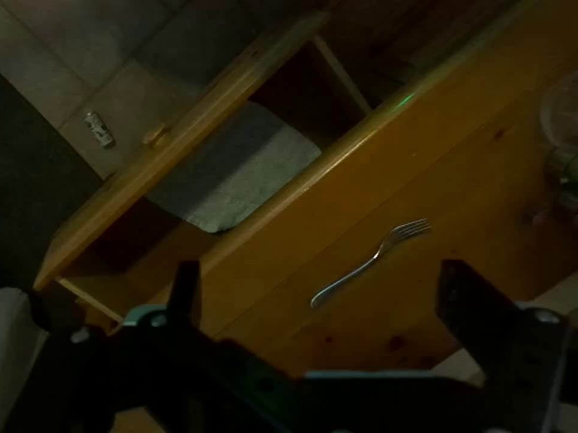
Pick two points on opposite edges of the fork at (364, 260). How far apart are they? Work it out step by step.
True span ≈ 17.3 cm
Endpoints: (311, 298), (426, 218)
Span in pixels = √((426 − 311)² + (298 − 218)²) = 140 px
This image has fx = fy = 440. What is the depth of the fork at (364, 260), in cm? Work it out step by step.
Depth = focal length × true span / span in pixels = 440 × 17.3 / 140 = 54.4 cm
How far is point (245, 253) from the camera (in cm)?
52.1
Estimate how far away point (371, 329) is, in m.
0.614
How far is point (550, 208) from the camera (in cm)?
55.8
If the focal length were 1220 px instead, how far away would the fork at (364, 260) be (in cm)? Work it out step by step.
Depth = focal length × true span / span in pixels = 1220 × 17.3 / 140 = 150.8 cm
